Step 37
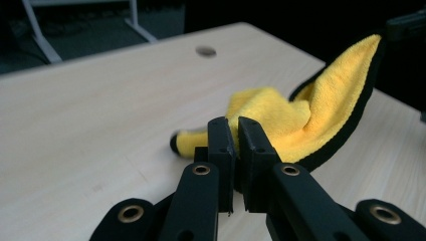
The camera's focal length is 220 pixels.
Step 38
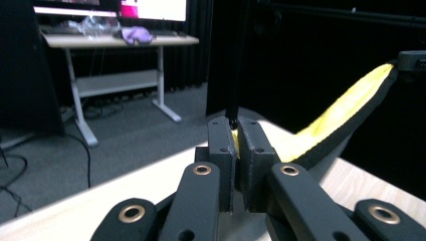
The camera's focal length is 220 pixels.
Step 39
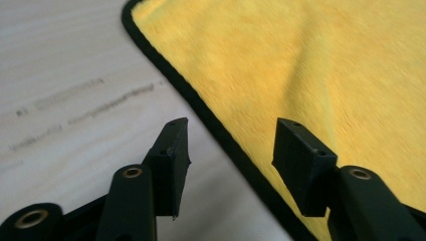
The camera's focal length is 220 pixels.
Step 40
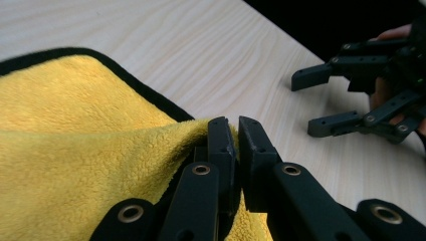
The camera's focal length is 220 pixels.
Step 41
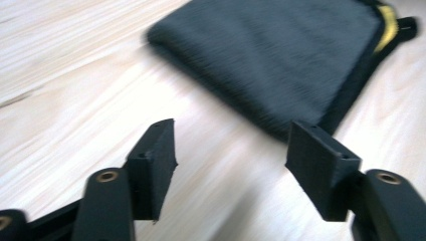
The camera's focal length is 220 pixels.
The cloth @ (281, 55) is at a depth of 6.8 inches.
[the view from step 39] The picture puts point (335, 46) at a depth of 8.2 inches.
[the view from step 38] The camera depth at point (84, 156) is 60.7 inches.
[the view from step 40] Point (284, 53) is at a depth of 11.4 inches.
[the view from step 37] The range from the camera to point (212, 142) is 3.4 inches.
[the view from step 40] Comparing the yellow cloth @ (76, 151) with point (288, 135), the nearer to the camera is the yellow cloth @ (76, 151).
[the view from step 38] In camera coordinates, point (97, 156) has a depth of 61.0 inches.
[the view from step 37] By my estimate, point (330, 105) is 9.8 inches from the camera.
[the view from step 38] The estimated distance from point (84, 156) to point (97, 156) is 3.6 inches.
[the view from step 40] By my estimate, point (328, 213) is 2.0 inches from the camera.
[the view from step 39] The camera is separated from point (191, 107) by 6.2 inches.
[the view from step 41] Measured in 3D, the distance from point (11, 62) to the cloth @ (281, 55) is 7.9 inches.
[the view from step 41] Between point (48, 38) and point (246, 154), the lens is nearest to point (246, 154).
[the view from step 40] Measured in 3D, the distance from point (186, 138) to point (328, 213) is 3.0 inches.
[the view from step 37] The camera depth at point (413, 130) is 16.3 inches.
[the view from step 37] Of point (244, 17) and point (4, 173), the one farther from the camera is point (244, 17).
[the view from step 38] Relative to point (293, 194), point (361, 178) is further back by 19.3 inches.
